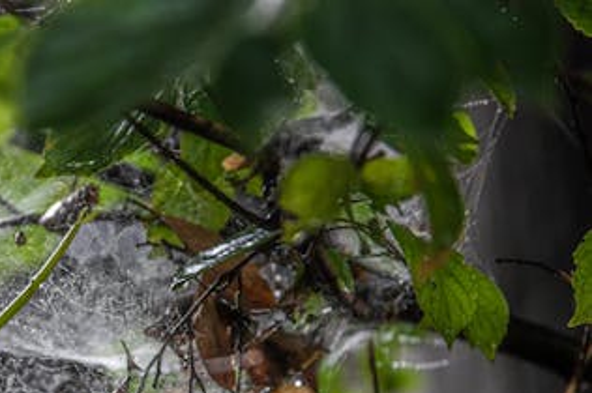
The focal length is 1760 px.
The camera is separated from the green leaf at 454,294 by 49 cm.
